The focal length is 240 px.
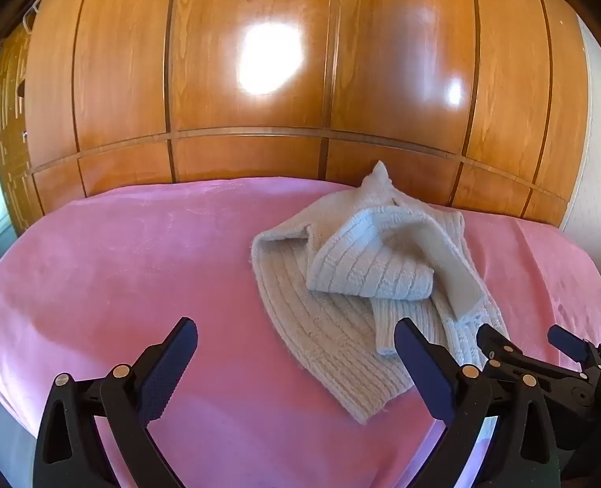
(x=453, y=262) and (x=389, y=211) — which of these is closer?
(x=453, y=262)

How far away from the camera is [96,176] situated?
509 mm

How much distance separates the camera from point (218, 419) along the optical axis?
0.150 metres

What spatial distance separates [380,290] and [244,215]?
0.902ft

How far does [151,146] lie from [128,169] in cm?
10.6

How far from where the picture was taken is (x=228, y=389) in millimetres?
175

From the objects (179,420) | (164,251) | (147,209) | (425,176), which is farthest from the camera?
(425,176)

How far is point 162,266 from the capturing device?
29.4 centimetres

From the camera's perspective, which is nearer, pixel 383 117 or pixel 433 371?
pixel 433 371

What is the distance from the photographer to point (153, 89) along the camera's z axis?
0.412m

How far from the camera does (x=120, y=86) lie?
38.0 centimetres

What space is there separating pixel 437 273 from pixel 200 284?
0.270 meters

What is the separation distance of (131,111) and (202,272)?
1.633 ft

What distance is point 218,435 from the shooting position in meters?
0.138

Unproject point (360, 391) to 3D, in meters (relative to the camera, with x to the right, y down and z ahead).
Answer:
(0.051, 0.123, 0.173)

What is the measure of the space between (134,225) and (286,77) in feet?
1.390

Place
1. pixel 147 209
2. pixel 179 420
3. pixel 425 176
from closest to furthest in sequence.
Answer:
pixel 179 420, pixel 147 209, pixel 425 176

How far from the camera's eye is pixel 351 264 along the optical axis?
233 millimetres

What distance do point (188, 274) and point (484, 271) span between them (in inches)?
17.30

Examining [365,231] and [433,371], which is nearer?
[433,371]

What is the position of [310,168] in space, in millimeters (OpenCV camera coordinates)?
(24, -174, 537)

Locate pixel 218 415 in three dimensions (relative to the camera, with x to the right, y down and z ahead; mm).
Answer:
(-67, 140, 154)

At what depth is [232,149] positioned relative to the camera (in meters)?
0.512
